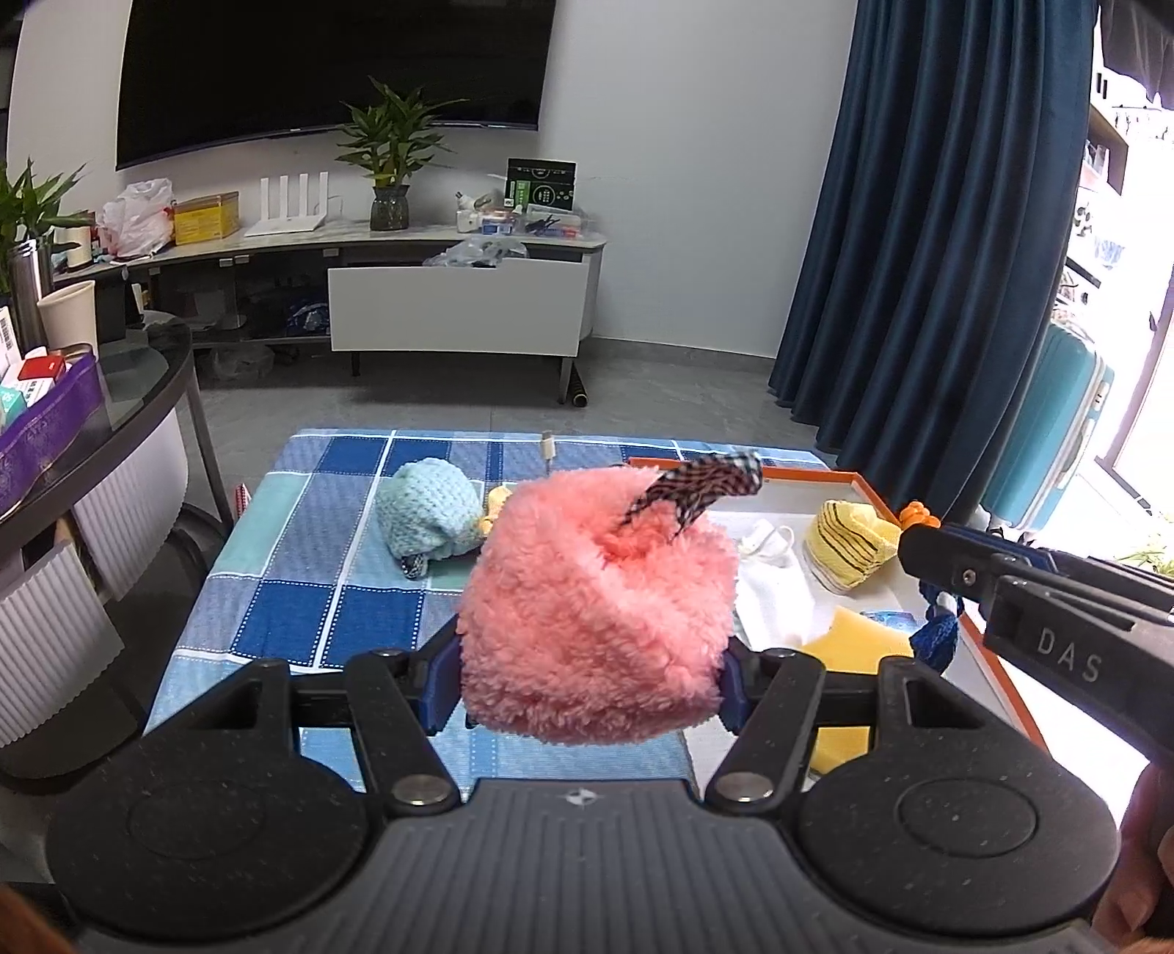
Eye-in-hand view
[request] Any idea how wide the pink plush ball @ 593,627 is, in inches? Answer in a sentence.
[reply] Width-wise, the pink plush ball @ 593,627 comes in at 2.5 inches.
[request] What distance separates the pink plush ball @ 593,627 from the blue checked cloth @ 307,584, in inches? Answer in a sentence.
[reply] The direct distance between the pink plush ball @ 593,627 and the blue checked cloth @ 307,584 works out to 10.7 inches.
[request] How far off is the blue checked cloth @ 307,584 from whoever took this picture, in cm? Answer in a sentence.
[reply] The distance between the lens and the blue checked cloth @ 307,584 is 31.6 centimeters.
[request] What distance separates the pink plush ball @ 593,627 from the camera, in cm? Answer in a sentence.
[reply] Relative to the camera, the pink plush ball @ 593,627 sits at a depth of 11.4 centimeters.
